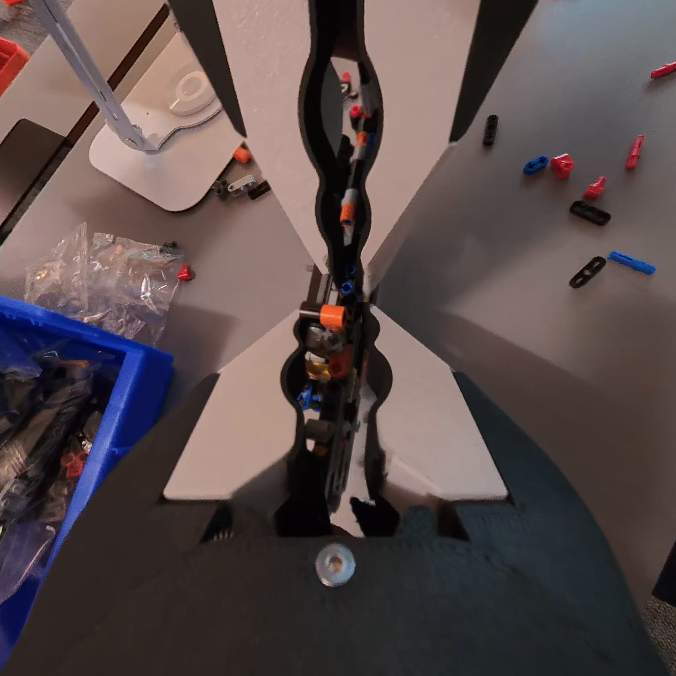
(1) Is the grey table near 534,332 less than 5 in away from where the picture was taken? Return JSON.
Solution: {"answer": false}
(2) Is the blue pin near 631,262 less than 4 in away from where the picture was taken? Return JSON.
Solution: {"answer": false}
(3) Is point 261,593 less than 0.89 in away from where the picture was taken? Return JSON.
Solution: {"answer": false}
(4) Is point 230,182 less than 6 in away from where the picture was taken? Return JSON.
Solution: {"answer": false}
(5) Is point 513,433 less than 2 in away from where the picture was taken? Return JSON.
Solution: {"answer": false}
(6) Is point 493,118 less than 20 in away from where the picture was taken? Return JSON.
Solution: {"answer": true}
